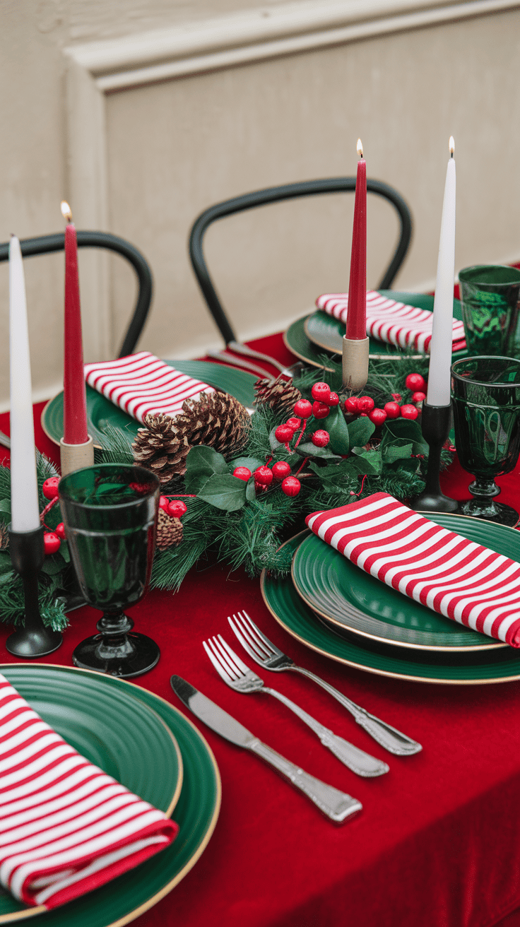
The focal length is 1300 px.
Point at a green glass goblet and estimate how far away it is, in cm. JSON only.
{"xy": [111, 560], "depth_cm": 99.1}
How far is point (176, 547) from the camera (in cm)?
118.1
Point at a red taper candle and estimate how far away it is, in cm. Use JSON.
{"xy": [72, 345], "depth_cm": 106.8}
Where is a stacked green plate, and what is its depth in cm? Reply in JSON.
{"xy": [127, 422], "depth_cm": 145.2}
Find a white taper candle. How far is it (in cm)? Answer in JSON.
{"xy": [20, 403], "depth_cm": 101.2}
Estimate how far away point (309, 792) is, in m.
0.930
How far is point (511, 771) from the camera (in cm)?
96.5
